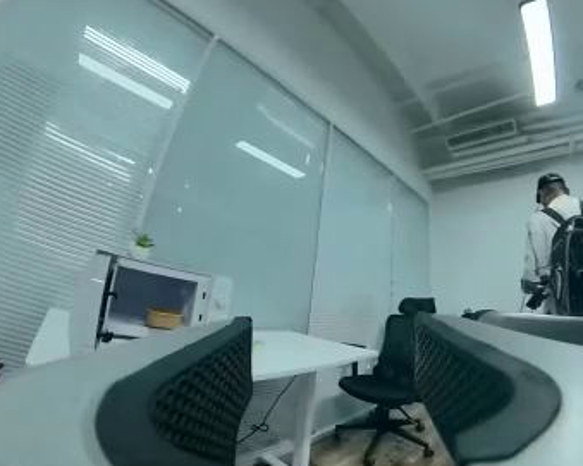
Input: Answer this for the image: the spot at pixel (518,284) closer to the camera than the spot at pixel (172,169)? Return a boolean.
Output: false
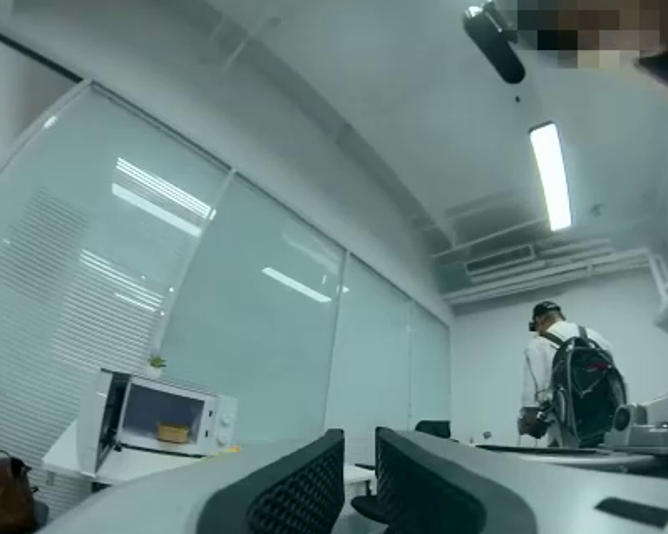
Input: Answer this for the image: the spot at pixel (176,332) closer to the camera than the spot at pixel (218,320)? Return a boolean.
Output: true
